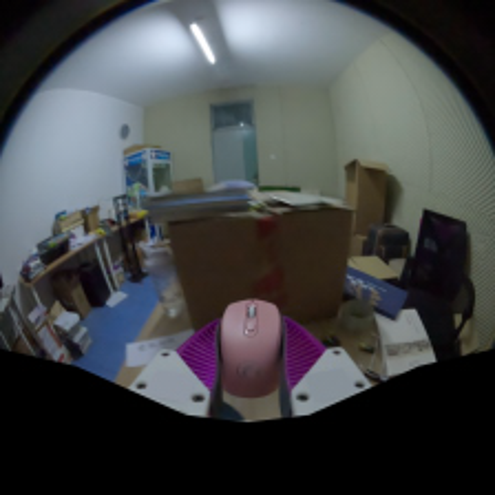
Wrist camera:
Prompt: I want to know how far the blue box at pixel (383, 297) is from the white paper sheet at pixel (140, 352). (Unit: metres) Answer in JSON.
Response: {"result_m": 0.748}

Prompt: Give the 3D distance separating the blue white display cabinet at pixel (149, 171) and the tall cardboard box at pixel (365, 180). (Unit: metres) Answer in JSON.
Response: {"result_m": 3.175}

